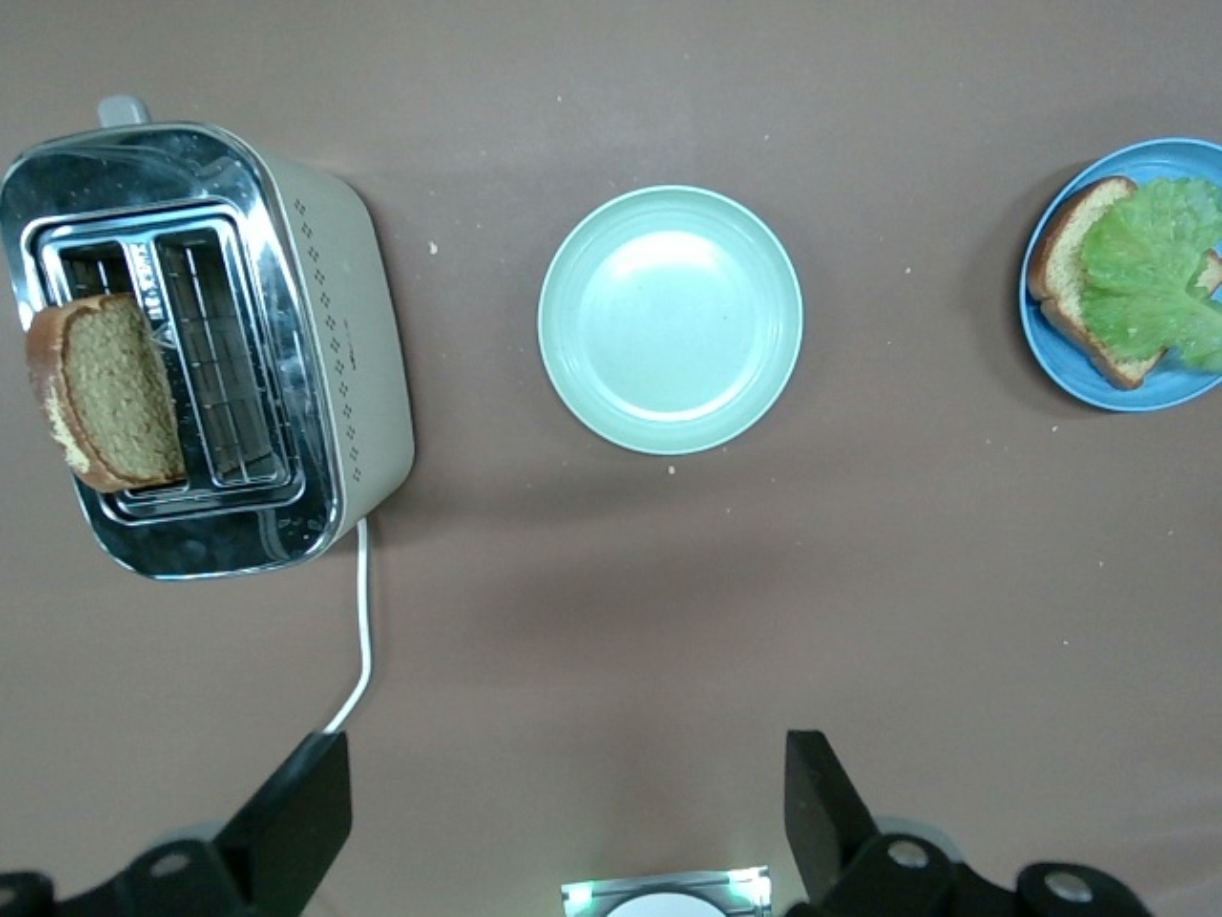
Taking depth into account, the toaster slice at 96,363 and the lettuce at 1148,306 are 0.67 meters apart.
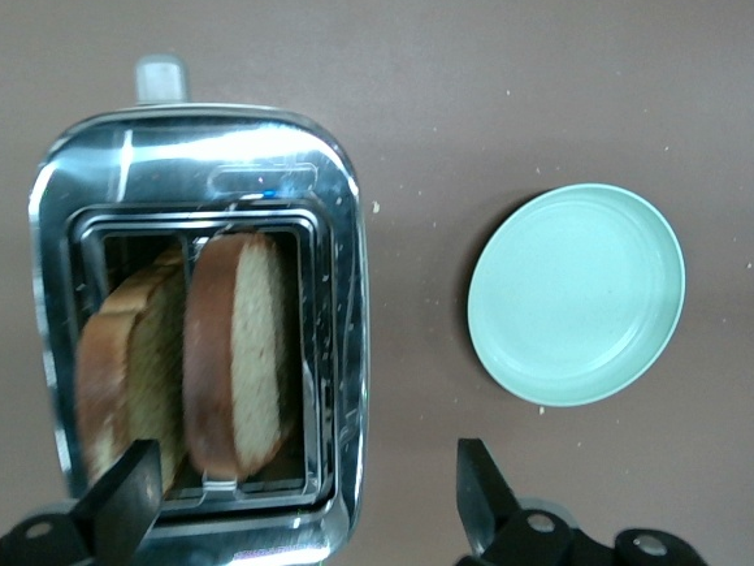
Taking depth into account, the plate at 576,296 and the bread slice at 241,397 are 0.36 meters apart.
